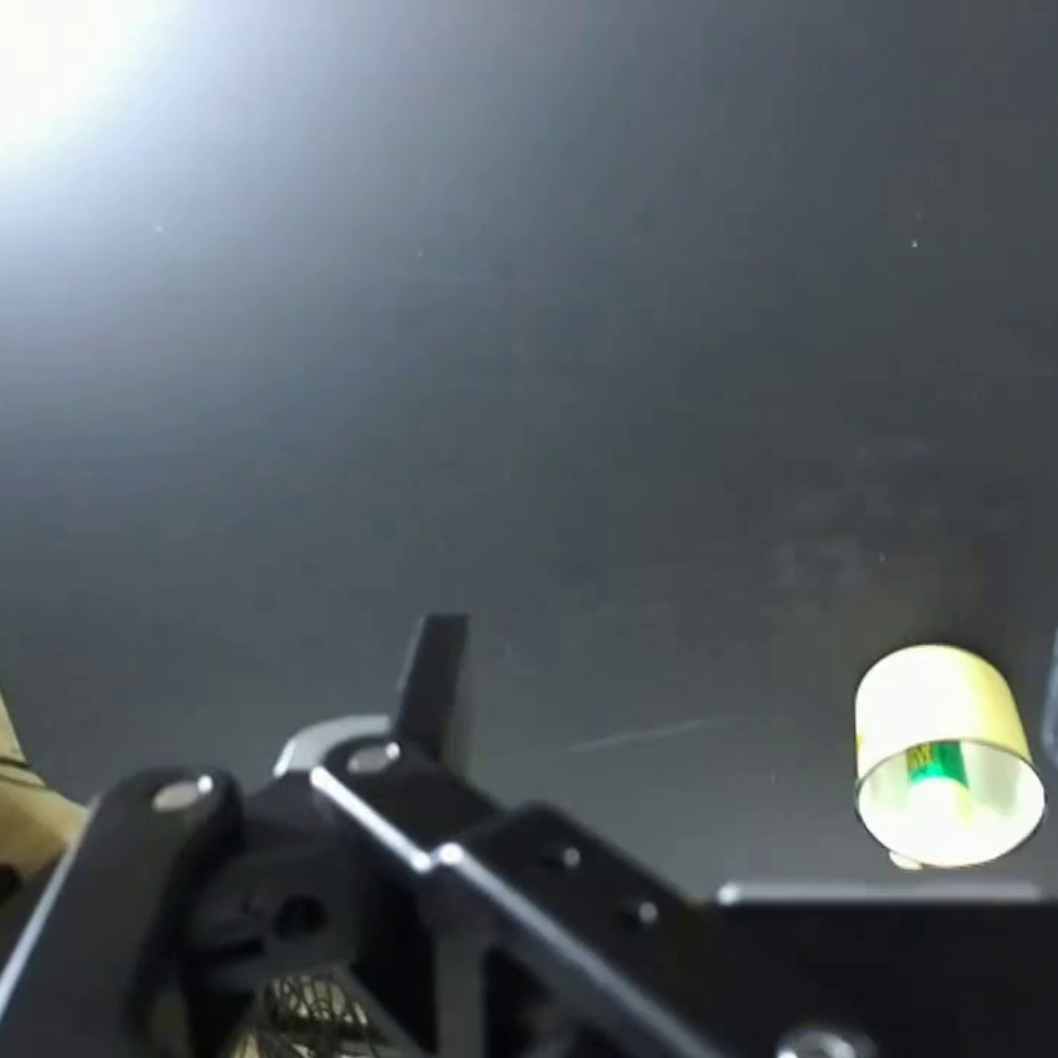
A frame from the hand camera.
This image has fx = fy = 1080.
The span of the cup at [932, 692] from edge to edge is 8 cm.
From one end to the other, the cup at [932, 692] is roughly 12 cm.
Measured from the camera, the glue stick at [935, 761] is 55 cm away.
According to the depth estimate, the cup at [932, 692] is 58 cm from the camera.
